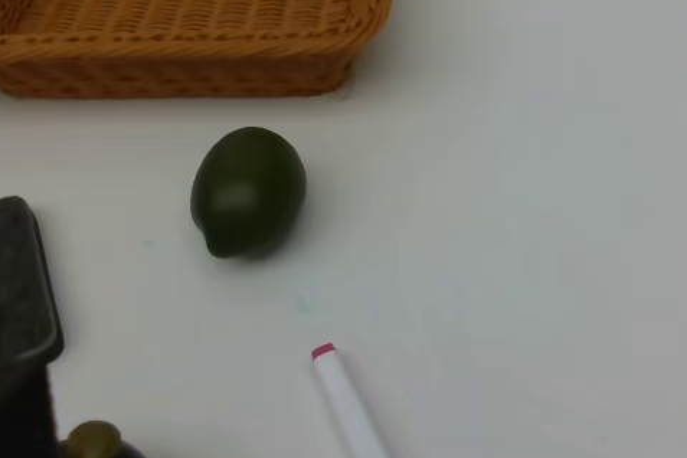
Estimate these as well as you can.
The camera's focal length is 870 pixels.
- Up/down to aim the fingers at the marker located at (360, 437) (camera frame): down
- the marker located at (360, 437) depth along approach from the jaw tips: 212 mm
